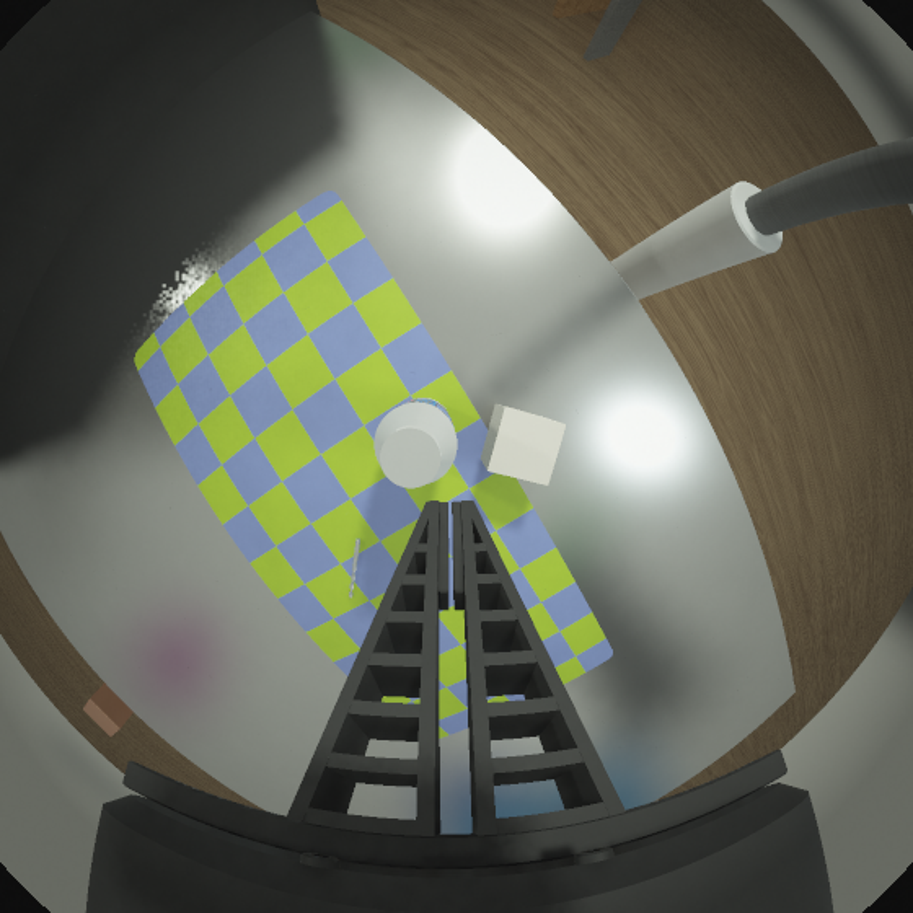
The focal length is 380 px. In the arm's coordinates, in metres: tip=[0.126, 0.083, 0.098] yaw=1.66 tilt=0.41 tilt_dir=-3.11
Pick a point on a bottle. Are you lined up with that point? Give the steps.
Bottle: at (416, 445)
Where the gripper would land: (444, 446)
Offset right in the image ≈ -0.014 m
Offset up in the image ≈ 0.004 m
Image right, in the arm's axes = (cos(yaw), sin(yaw)) = (cos(1.66), sin(1.66)) = (-0.089, 0.996)
Image up, in the arm's axes = (-sin(yaw), cos(yaw)) = (-0.996, -0.089)
Move = offset right × image right + offset up × image up = -0.014 × (-0.089, 0.996) + 0.004 × (-0.996, -0.089) = (-0.003, -0.014) m
New position = tip + move = (0.126, 0.083) + (-0.003, -0.014) = (0.123, 0.069) m
Distance to move = √((-0.003)² + (-0.014)²) = 0.014 m
Lined up (within 0.02 m)? 0.014 < 0.02, so yes
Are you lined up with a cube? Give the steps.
Cube: at (522, 444)
Where the gripper would land: (444, 446)
Offset right in the image ≈ 0.058 m
Offset up in the image ≈ -0.009 m
Image right, in the arm's axes = (cos(yaw), sin(yaw)) = (cos(1.66), sin(1.66)) = (-0.089, 0.996)
Image up, in the arm's axes = (-sin(yaw), cos(yaw)) = (-0.996, -0.089)
Move = offset right × image right + offset up × image up = 0.058 × (-0.089, 0.996) + (-0.009) × (-0.996, -0.089) = (0.004, 0.059) m
New position = tip + move = (0.126, 0.083) + (0.004, 0.059) = (0.130, 0.142) m
Distance to move = √(0.004² + 0.059²) = 0.059 m
Lined up (within 0.02 m)? 0.059 ≥ 0.02, so no
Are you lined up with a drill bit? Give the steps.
Drill bit: at (354, 564)
Where the gripper would land: (444, 446)
Offset right in the image ≈ -0.085 m
Offset up in the image ≈ -0.128 m
Image right, in the arm's axes = (cos(yaw), sin(yaw)) = (cos(1.66), sin(1.66)) = (-0.089, 0.996)
Image up, in the arm's axes = (-sin(yaw), cos(yaw)) = (-0.996, -0.089)
Move = offset right × image right + offset up × image up = -0.085 × (-0.089, 0.996) + (-0.128) × (-0.996, -0.089) = (0.135, -0.073) m
New position = tip + move = (0.126, 0.083) + (0.135, -0.073) = (0.261, 0.010) m
Distance to move = √(0.135² + (-0.073)²) = 0.153 m
Lined up (within 0.02 m)? 0.153 ≥ 0.02, so no
